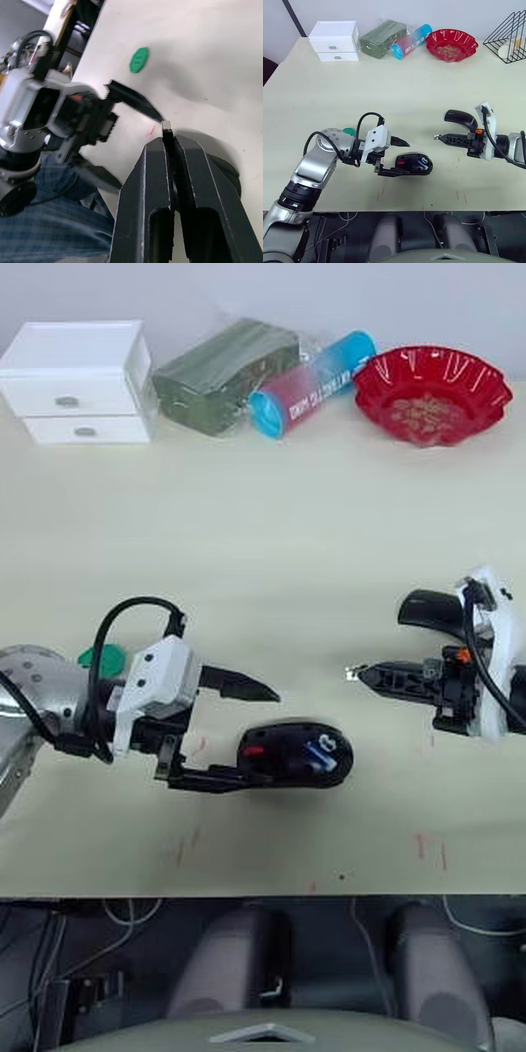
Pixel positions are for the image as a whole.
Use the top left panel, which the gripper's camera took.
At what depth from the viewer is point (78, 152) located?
0.22 meters

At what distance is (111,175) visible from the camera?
8.10 inches

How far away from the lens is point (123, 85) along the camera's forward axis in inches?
8.40

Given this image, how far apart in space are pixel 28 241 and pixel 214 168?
0.76 meters

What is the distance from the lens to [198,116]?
0.23 meters

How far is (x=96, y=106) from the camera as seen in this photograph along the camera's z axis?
0.705 ft

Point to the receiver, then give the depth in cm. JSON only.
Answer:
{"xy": [166, 127], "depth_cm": 9.7}

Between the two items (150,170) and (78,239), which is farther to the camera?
(78,239)

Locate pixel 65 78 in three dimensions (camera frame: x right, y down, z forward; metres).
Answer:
(-0.075, -0.060, 0.248)

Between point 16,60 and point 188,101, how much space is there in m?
0.20

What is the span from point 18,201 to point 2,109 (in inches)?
8.24

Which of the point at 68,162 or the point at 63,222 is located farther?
the point at 63,222

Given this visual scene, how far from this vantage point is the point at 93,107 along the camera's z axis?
8.40 inches

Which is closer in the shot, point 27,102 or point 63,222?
point 27,102

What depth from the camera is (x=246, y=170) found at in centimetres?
17.6

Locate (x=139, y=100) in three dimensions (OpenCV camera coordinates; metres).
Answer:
(0.007, -0.028, 0.194)

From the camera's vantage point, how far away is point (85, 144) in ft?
0.74

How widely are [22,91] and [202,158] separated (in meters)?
0.15
